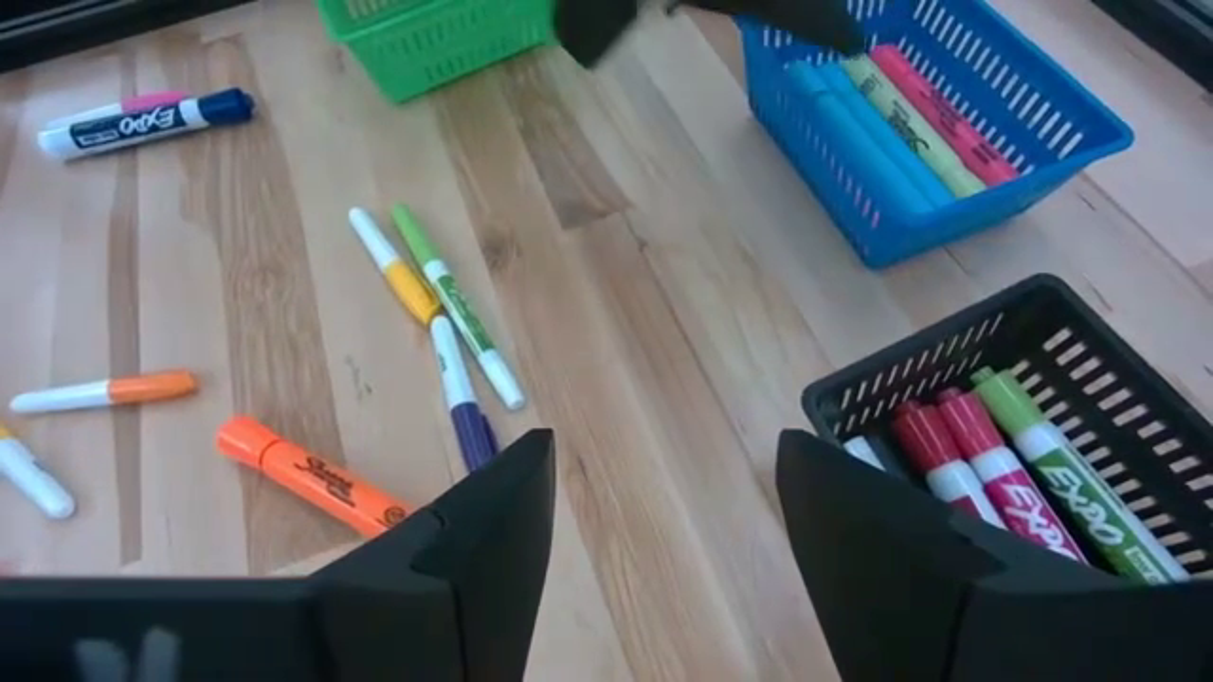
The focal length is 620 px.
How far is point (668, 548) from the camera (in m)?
0.244
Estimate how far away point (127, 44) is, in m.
0.421
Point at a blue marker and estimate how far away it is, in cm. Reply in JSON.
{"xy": [886, 139], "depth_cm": 30.7}
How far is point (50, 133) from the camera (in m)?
0.359
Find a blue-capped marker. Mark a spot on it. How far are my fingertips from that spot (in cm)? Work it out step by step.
Where the fingertips would meet: at (667, 448), depth ≈ 10.9 cm
Blue-capped marker: at (95, 135), depth ≈ 36.0 cm
Forward = object depth - fingertip depth = 36.0 - 10.9 = 25.1 cm
Right of the fingertips ≈ -31.3 cm
Down from the fingertips ≈ -14.2 cm
Straight-line distance = √(forward² + right² + down²) = √(25.1² + (-31.3)² + (-14.2)²) = 42.6 cm
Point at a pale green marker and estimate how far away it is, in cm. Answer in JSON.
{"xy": [489, 360], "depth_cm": 27.9}
